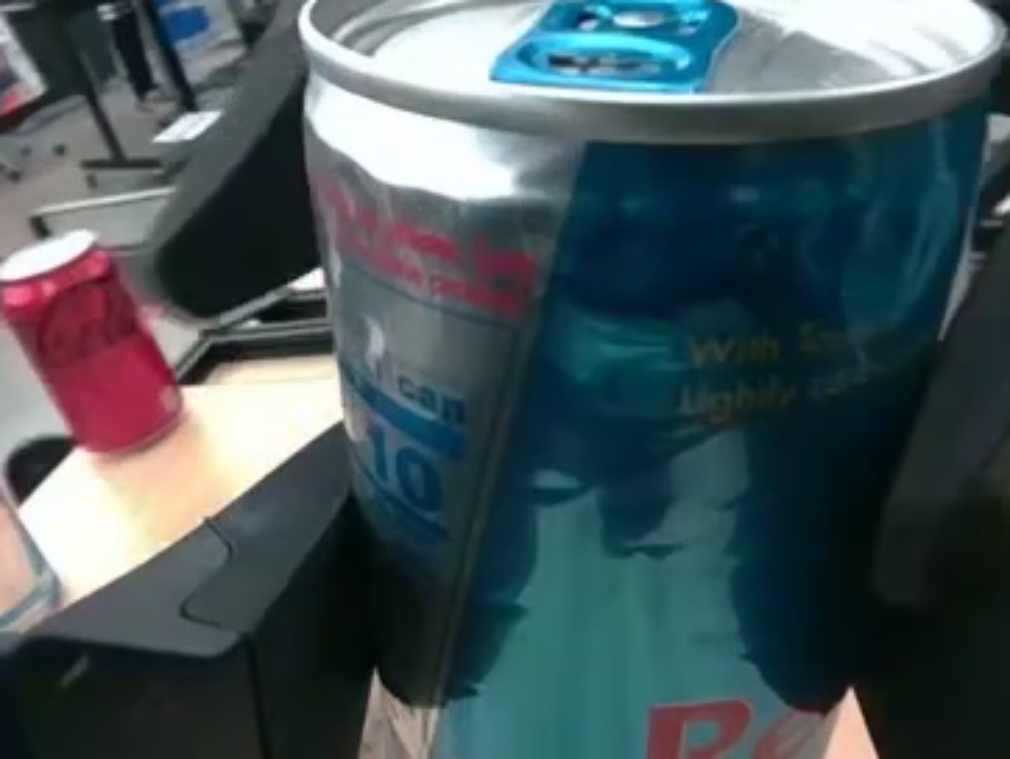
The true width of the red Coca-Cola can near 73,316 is 6.1cm.
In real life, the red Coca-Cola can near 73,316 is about 13.4cm long.
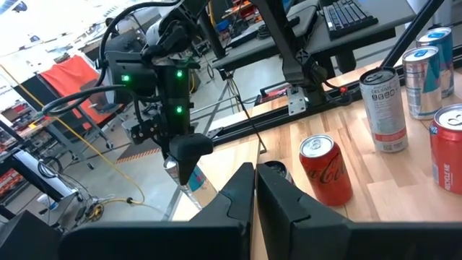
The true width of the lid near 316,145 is 5.2cm.
